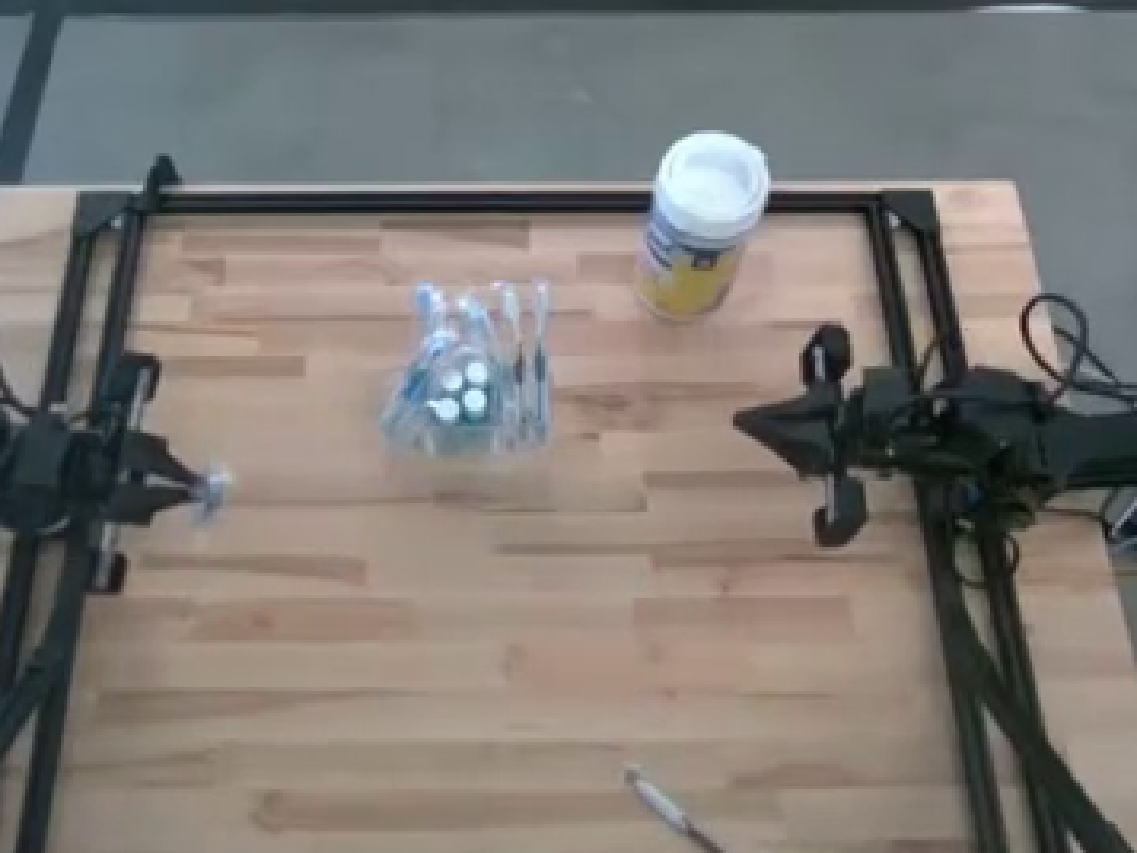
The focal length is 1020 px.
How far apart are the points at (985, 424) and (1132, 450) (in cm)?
16.0
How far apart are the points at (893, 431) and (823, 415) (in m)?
0.082
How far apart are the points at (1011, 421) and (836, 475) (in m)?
0.139
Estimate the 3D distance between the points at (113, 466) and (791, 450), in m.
0.551
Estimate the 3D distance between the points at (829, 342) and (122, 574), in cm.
61.4
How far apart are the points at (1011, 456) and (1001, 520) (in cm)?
11.7
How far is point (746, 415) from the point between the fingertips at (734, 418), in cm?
1.1
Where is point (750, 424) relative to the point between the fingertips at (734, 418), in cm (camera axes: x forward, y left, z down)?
-0.9, -1.1, 0.5
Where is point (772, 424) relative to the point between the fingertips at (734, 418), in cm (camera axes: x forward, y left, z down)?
-1.1, -2.9, 0.5
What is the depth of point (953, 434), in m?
0.809
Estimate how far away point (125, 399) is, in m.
0.763
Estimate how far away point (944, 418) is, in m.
0.818
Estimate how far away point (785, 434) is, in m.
0.844
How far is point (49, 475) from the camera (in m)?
0.708
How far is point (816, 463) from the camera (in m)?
0.836
